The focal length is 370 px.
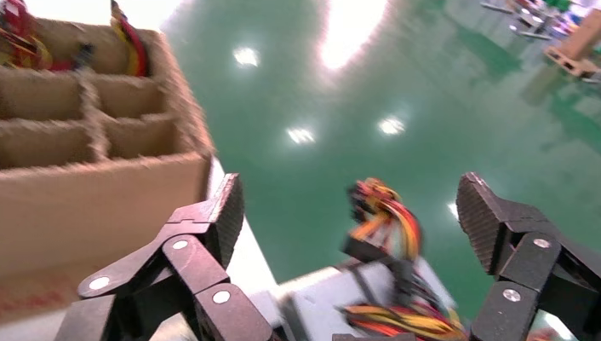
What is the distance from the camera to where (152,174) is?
1.242ft

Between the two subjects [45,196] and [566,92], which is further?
[566,92]

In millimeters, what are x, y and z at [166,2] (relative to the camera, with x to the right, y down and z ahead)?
(-928, -1169, 2630)

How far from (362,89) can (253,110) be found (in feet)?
3.249

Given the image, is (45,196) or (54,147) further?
(54,147)

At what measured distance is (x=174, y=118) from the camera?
462 mm

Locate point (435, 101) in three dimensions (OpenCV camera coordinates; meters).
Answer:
(1.145, -0.580, 3.071)

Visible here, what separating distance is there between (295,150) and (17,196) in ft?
5.819

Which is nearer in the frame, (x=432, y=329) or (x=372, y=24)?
(x=432, y=329)

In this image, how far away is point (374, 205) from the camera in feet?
1.355

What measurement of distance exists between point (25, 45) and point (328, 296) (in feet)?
1.476

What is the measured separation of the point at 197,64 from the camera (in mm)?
2301

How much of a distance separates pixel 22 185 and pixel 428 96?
10.292 feet

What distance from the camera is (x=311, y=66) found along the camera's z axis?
274.7 centimetres

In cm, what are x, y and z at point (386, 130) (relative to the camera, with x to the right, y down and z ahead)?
(59.4, -27.9, 253.5)

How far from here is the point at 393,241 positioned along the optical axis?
37.8 cm

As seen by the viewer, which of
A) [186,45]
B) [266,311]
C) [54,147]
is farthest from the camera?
[186,45]

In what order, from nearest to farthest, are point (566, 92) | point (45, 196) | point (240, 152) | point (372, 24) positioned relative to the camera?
point (45, 196), point (240, 152), point (372, 24), point (566, 92)

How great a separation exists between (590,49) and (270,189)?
5.450 meters

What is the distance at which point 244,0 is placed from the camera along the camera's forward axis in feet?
10.082

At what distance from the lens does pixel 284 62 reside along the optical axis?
8.719 feet

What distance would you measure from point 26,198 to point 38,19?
0.264 meters

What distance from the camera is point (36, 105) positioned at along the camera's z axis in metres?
0.452
